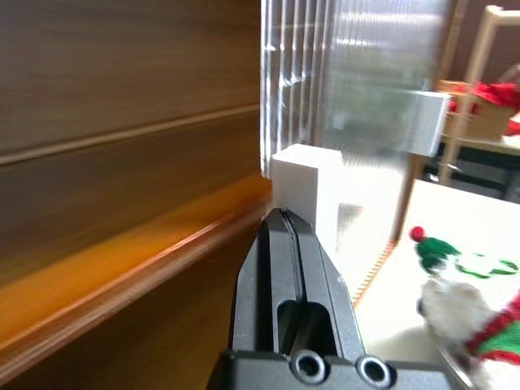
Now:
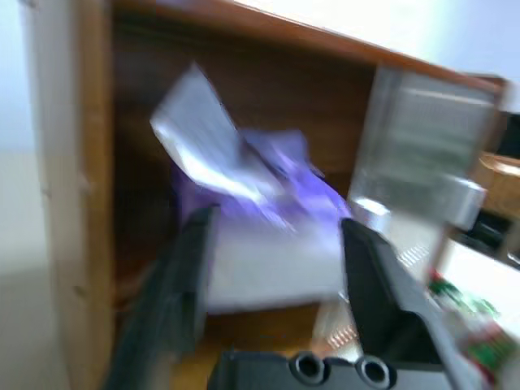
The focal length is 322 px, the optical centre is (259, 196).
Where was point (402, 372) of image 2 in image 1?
on the gripper
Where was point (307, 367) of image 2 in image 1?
on the gripper
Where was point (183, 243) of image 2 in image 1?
on the gripper
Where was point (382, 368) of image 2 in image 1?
on the gripper
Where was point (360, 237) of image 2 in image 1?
on the gripper
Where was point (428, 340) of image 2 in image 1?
on the gripper
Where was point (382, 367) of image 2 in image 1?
on the gripper
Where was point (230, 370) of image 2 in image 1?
on the gripper
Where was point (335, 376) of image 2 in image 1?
on the gripper
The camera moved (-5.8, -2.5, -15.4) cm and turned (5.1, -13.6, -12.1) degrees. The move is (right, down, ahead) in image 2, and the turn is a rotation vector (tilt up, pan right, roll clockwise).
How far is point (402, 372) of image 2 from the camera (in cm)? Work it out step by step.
Match in image 1: it moves with the camera, so can't triangulate
Estimated depth ≈ 6.2 cm
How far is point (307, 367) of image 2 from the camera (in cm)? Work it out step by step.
Match in image 1: it moves with the camera, so can't triangulate
Estimated depth ≈ 6.2 cm
